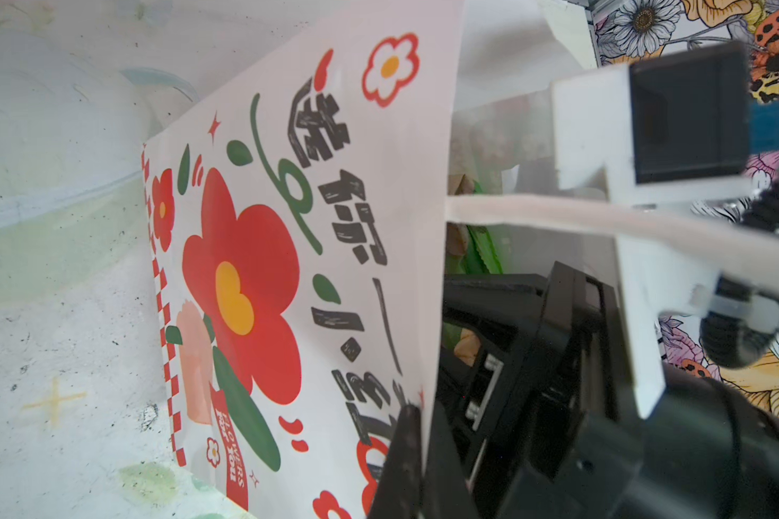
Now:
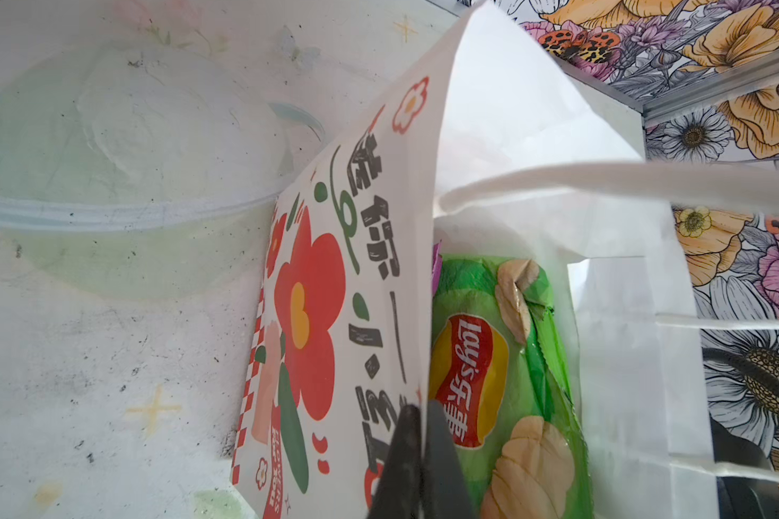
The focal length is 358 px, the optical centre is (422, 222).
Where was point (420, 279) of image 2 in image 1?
moved
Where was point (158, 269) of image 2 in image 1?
[25, 266]
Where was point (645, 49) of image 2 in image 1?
out of view
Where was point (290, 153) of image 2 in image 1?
[157, 120]
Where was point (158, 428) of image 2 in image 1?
[63, 418]
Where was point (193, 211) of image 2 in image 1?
[53, 200]
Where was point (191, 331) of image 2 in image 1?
[79, 320]
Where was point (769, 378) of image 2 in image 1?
hidden
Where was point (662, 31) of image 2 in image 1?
out of view
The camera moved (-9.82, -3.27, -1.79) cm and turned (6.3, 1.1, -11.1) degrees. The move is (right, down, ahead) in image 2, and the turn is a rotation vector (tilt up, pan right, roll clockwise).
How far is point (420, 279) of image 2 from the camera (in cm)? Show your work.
In image 1: it moved, so can't triangulate
Depth by eye ~ 8.9 cm
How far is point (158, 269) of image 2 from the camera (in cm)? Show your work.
In image 1: (25, 266)
Lens distortion: small
Corrected for the turn = (25, 266) rotated by (-6.3, -1.1, 11.1) degrees = (1, 227)
Shift in x = 1 - 158 = -157 px
Pixels from centre = 1 - 422 = -421 px
Depth = (focal length * move right - pixels from centre * move ahead) / shift = (358 * (-9.82) - (-421) * (-1.79)) / (-157) = (-3515.56 - 753.59) / (-157) = -4269.15 / (-157) = 27.2 cm
